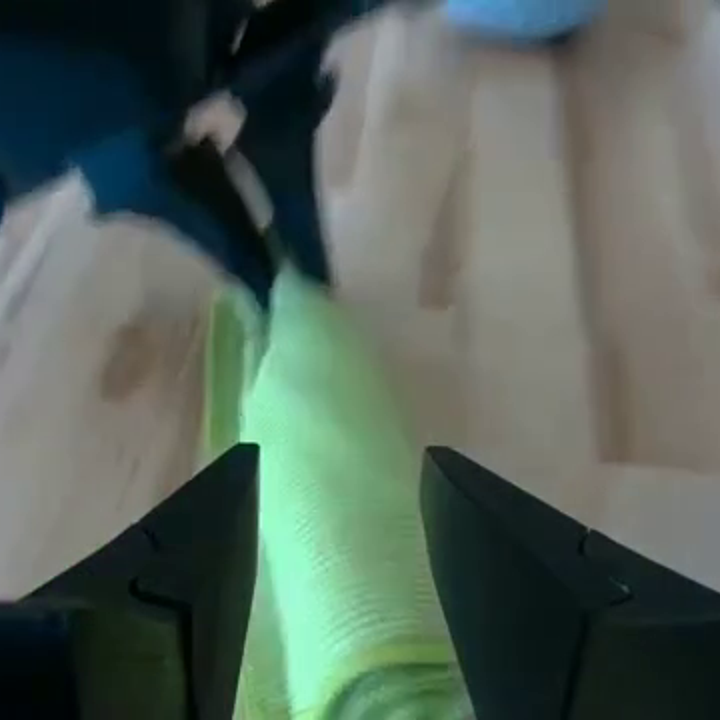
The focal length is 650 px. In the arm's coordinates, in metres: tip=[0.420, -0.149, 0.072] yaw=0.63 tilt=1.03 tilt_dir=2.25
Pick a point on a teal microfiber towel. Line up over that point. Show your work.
Teal microfiber towel: pixel (365, 613)
Where the gripper would land: (357, 585)
Gap right in the image ≈ 0.001 m
Gap up in the image ≈ -0.007 m
Image right, in the arm's axes = (cos(yaw), sin(yaw)) = (cos(0.63), sin(0.63)) = (0.808, 0.589)
Image up, in the arm's axes = (-sin(yaw), cos(yaw)) = (-0.589, 0.808)
Move = gap right × image right + gap up × image up = 0.001 × (0.808, 0.589) + (-0.007) × (-0.589, 0.808) = (0.005, -0.005) m
Target = tip + move = (0.420, -0.149) + (0.005, -0.005) = (0.425, -0.154) m
Distance to move = √(0.005² + (-0.005)²) = 0.007 m
Lined up to begin with (within 0.02 m)? 0.007 < 0.02, so yes
